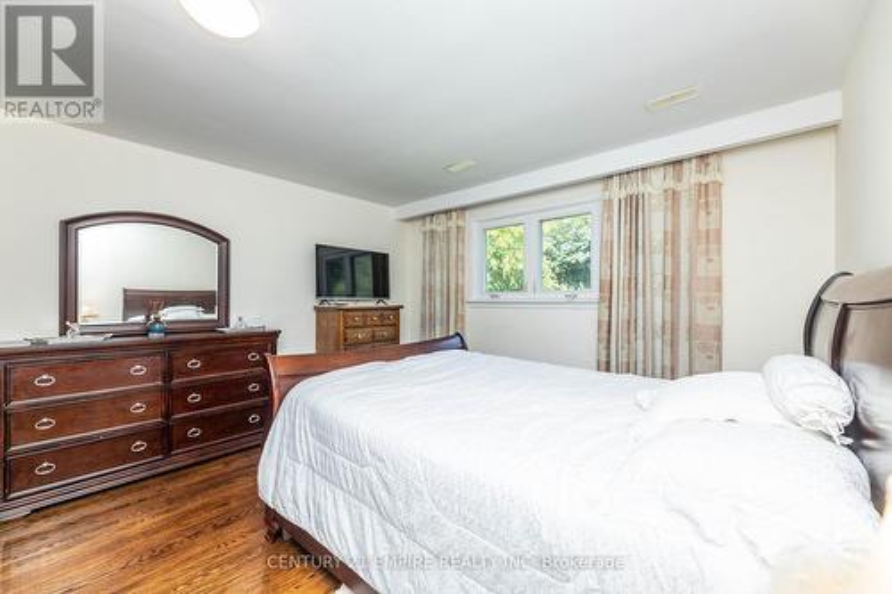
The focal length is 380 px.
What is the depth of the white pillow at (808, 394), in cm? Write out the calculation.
Edge pixels: (761, 371), (854, 414)
Real span ~ 26.7 cm
Apparent span = sqrt((854 - 761)**2 + (414 - 371)**2) = 102 px
Distance from the camera = focal length * real span / apparent span = 380 * 26.7 / 102 = 99.5 cm
